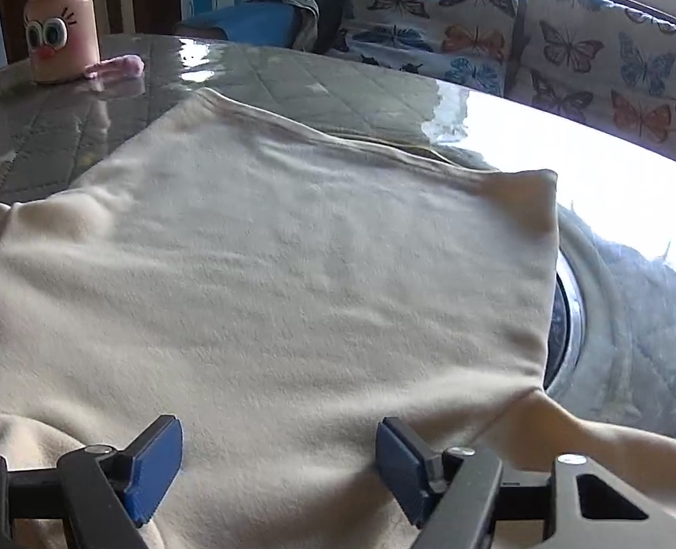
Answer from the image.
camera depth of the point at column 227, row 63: 52.2 cm
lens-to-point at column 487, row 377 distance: 19.7 cm
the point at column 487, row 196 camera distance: 32.2 cm
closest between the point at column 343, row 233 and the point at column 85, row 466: the point at column 85, row 466
